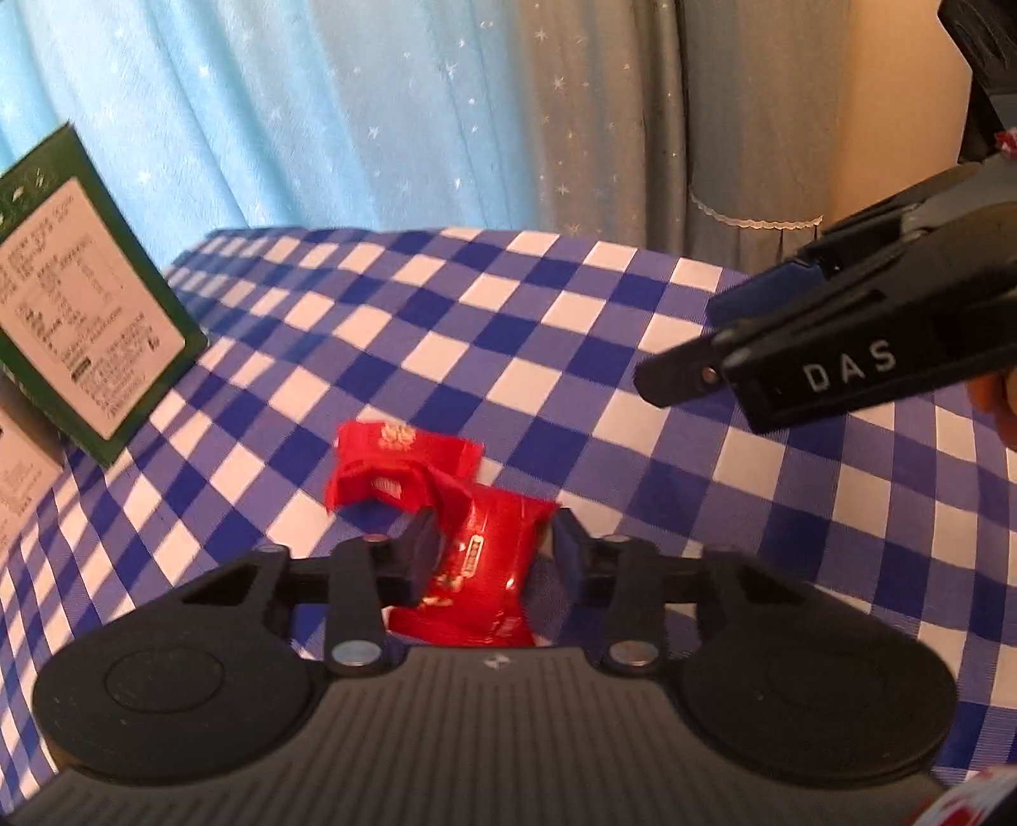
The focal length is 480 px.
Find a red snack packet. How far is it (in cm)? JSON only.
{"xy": [386, 462], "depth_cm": 17.8}
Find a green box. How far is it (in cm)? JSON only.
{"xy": [96, 337], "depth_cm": 22.5}
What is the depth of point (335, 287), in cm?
31.0
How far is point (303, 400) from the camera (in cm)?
24.6
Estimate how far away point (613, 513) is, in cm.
17.5
